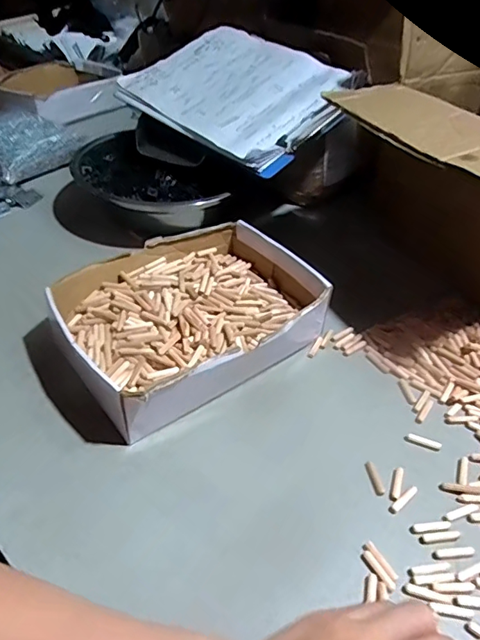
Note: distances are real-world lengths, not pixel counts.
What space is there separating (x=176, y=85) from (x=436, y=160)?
41.6 centimetres

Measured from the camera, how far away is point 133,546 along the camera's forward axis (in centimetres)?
35.3

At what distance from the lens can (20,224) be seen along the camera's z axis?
0.662 metres

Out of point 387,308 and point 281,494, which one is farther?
point 387,308

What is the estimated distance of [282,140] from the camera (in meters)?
0.594

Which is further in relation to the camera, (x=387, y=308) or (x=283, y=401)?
(x=387, y=308)

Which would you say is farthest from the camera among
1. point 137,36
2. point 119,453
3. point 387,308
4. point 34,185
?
point 137,36

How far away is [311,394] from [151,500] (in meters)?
0.170

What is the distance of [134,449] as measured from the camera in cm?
40.8

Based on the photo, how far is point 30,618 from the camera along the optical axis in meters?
0.260

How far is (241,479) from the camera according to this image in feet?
1.275

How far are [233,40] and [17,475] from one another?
667 mm

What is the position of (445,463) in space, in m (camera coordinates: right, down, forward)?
(0.173, 0.120, 0.411)

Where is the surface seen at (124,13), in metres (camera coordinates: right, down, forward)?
(-0.326, -0.864, 1.378)

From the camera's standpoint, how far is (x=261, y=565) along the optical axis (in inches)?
13.56

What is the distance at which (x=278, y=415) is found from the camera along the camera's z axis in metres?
0.430

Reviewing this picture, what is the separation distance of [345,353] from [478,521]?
0.192m

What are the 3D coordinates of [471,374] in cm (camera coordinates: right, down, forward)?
(22.5, 5.3, 47.5)

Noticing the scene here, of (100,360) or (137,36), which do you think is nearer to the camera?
(100,360)

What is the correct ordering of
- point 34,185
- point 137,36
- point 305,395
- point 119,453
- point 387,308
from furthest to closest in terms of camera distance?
point 137,36 > point 34,185 > point 387,308 > point 305,395 > point 119,453

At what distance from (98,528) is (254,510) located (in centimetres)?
11.6

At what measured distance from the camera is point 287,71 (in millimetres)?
668

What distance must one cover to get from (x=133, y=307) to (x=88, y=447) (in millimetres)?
145
